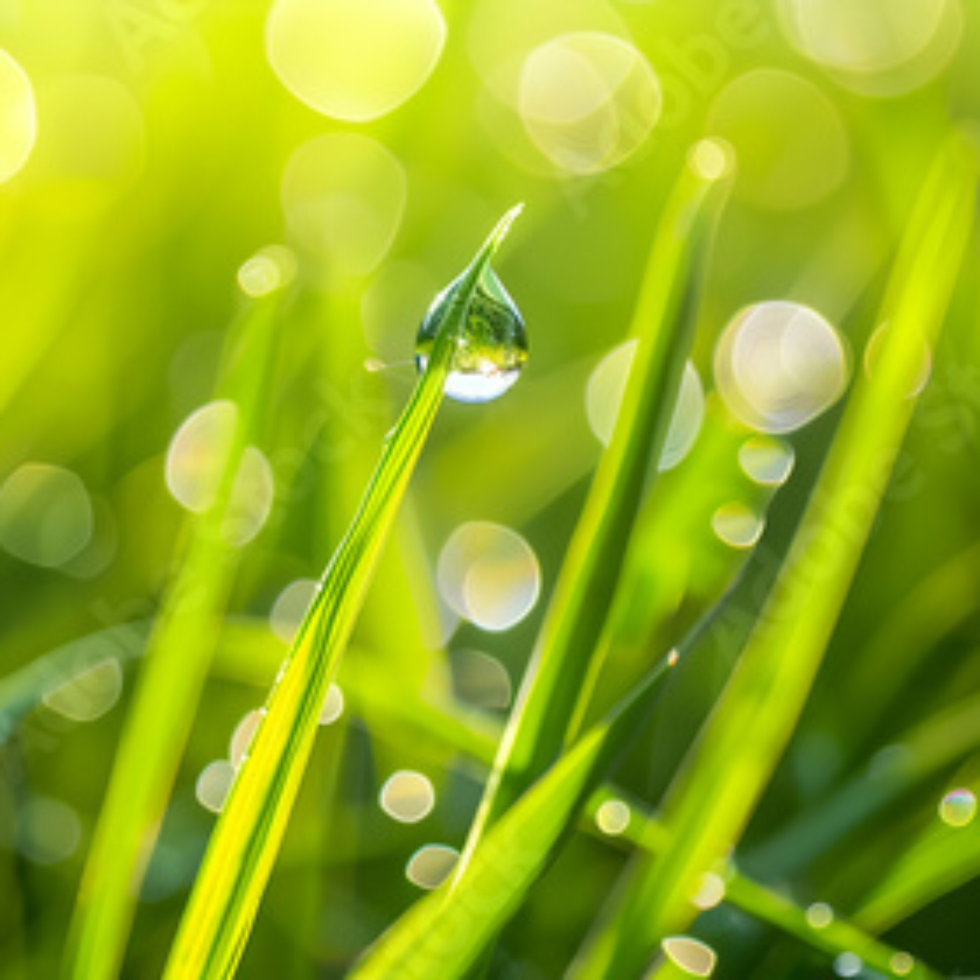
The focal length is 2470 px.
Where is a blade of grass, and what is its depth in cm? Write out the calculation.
Location: (610, 491)
Edge pixels: (463, 869), (715, 141)
Span in pixels = sqrt((715 - 463)^2 + (869 - 141)^2) = 770 px
True span ≈ 2.9 cm
Distance from the camera = focal length * true span / span in pixels = 2470 * 2.9 / 770 = 9.3 cm
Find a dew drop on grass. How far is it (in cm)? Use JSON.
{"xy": [477, 341], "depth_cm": 10.4}
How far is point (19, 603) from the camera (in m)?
0.142
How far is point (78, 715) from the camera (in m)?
0.129
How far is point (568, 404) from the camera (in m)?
0.153
